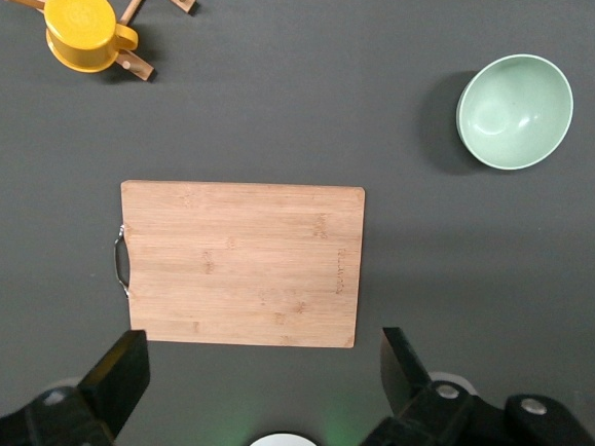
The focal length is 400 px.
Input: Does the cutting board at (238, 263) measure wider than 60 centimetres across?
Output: No
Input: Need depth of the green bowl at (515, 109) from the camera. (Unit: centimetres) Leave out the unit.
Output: 51.2
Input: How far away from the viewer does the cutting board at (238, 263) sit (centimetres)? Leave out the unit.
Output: 55.9
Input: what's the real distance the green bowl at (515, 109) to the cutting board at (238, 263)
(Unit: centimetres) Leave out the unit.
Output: 42.0
